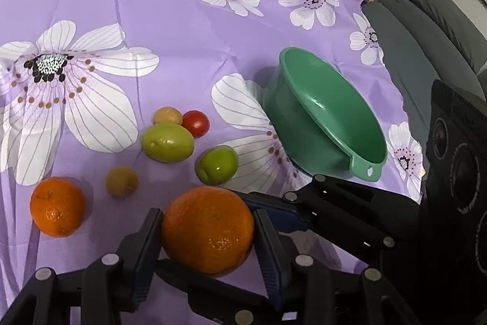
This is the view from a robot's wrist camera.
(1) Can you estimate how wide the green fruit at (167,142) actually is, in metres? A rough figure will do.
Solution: Roughly 0.05 m.
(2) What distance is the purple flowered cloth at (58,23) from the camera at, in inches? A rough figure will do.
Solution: Roughly 10 in.
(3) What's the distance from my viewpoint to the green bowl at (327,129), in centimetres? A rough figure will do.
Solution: Roughly 21 cm.
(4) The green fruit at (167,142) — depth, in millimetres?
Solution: Roughly 197 mm.
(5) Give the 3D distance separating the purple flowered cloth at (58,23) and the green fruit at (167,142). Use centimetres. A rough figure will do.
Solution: Roughly 26 cm.
